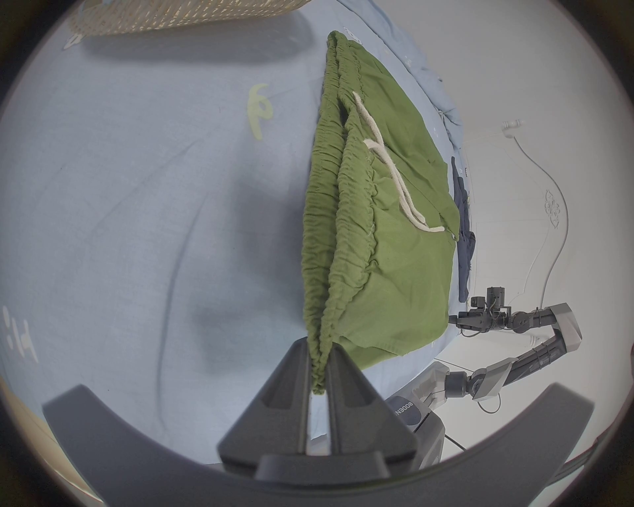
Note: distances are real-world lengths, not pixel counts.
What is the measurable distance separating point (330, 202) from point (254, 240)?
0.052 metres

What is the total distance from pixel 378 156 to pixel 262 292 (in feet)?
0.476

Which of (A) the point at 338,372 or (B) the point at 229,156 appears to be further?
(B) the point at 229,156

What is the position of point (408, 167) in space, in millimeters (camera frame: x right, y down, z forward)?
(117, -110, 191)

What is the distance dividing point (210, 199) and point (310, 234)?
2.38 inches

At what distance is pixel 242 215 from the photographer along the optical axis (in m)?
0.094

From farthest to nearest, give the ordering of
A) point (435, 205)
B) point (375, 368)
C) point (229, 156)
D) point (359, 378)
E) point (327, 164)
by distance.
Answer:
1. point (435, 205)
2. point (375, 368)
3. point (327, 164)
4. point (229, 156)
5. point (359, 378)

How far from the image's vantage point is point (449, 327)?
475mm

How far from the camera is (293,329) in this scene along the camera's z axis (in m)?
0.113

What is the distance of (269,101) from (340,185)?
0.290 feet

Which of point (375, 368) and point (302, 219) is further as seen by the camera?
point (375, 368)

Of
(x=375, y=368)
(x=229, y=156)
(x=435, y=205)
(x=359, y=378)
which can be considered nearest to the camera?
(x=359, y=378)

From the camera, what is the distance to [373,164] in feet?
0.431

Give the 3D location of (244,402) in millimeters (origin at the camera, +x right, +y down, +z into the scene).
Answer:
(-50, 102, 88)

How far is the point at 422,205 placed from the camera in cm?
21.7

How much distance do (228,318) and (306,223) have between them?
7.2 centimetres

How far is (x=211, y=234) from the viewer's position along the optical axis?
83 millimetres

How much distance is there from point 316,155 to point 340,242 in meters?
0.071

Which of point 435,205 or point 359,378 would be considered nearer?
point 359,378

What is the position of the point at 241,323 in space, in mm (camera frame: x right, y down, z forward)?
(-45, 42, 92)

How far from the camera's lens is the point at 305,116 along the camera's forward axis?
0.391 ft

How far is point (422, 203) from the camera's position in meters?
0.217

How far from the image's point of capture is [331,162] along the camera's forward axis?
11.3 centimetres
